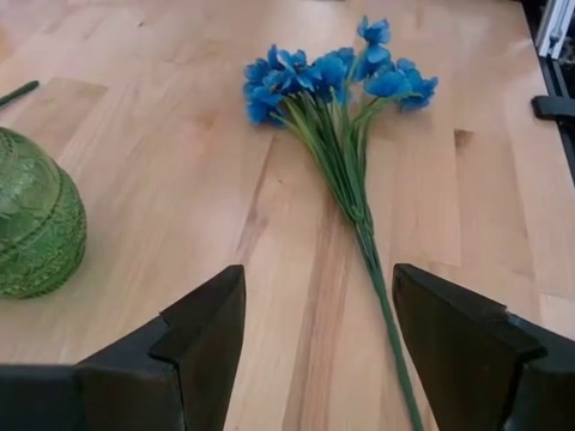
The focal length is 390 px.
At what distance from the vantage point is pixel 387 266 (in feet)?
0.803

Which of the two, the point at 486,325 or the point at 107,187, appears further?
the point at 107,187

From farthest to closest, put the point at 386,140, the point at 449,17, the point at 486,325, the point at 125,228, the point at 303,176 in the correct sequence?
1. the point at 449,17
2. the point at 386,140
3. the point at 303,176
4. the point at 125,228
5. the point at 486,325

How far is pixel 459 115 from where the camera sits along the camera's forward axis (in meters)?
0.337

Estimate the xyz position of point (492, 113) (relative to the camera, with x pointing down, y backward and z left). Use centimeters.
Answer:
(-9.0, -34.2, -18.0)

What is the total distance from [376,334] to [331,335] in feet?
0.086

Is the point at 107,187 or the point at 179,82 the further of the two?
the point at 179,82

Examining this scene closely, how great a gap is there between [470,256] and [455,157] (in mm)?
90

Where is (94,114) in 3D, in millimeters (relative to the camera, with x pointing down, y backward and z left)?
(-78, -297, 150)

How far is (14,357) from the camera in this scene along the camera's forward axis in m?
0.194

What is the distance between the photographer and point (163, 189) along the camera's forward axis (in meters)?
0.263

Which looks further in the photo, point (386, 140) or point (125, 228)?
point (386, 140)

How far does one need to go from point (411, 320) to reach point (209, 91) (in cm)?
28.2

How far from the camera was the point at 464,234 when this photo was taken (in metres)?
0.265

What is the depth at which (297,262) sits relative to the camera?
24.0 centimetres

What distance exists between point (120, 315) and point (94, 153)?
12.6 centimetres

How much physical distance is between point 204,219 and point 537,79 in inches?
13.79

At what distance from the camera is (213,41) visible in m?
0.366

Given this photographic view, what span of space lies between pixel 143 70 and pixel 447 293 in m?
0.327

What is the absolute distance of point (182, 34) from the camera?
36.7 cm

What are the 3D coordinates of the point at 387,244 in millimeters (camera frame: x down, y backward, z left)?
(19, -254, -65)

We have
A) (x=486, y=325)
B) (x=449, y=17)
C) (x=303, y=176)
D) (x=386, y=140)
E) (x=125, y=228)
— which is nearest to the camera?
(x=486, y=325)

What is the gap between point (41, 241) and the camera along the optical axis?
0.178 m
